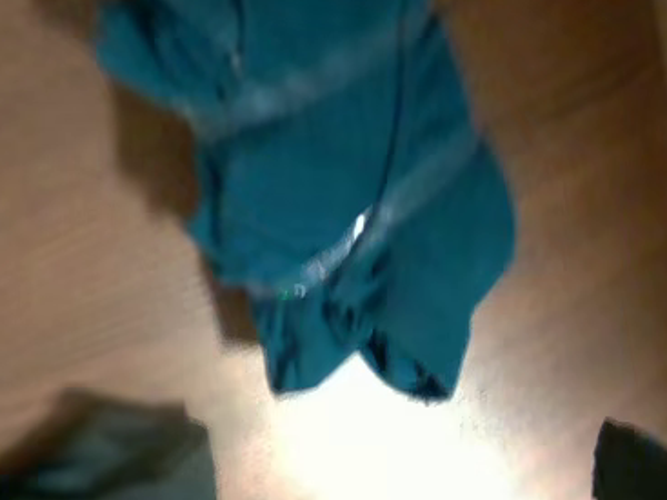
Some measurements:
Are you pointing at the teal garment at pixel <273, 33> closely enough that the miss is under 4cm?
No
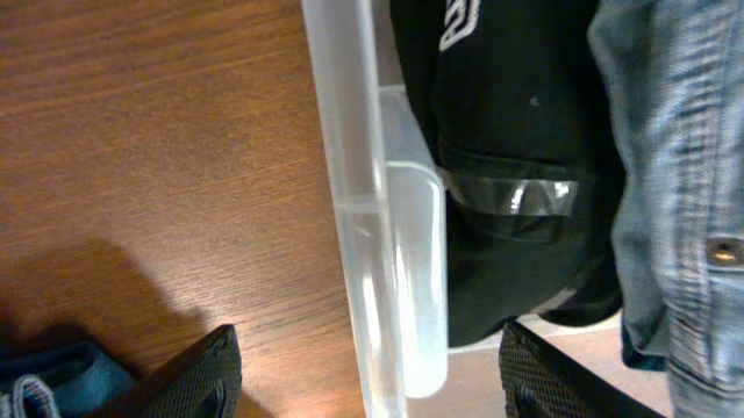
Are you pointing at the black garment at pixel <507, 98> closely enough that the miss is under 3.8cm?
No
